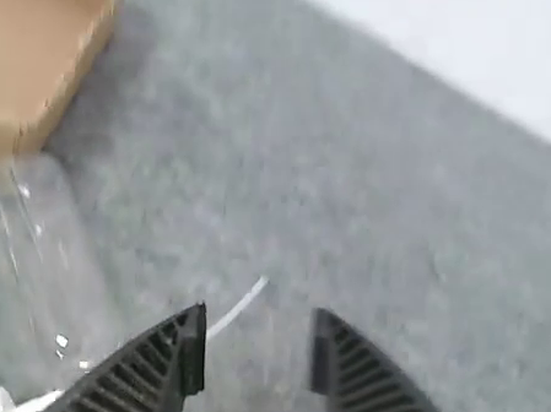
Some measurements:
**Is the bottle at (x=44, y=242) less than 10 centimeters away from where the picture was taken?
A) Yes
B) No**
B) No

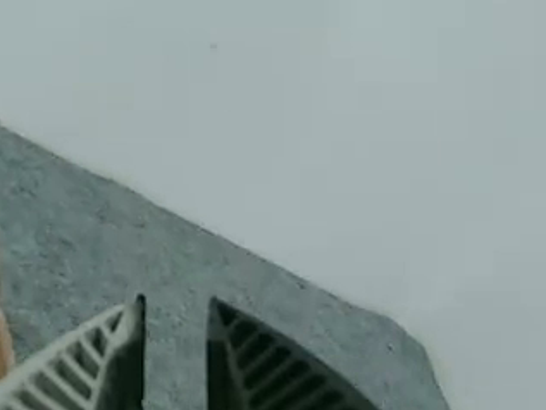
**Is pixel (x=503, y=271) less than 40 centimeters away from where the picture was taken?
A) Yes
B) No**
B) No

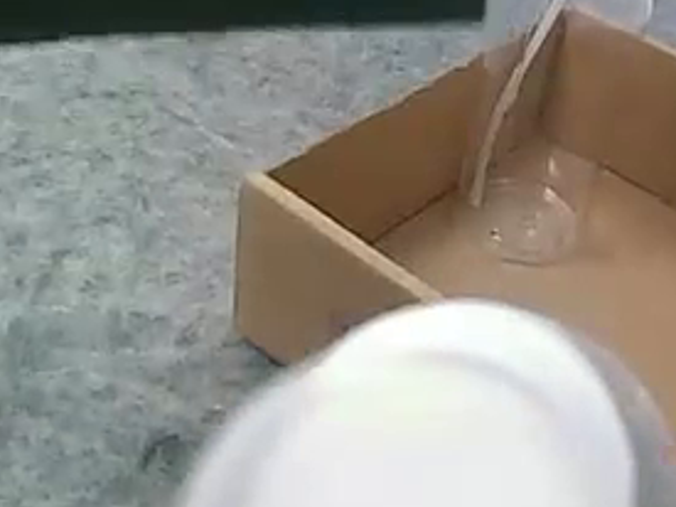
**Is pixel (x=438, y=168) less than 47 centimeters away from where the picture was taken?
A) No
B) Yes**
B) Yes

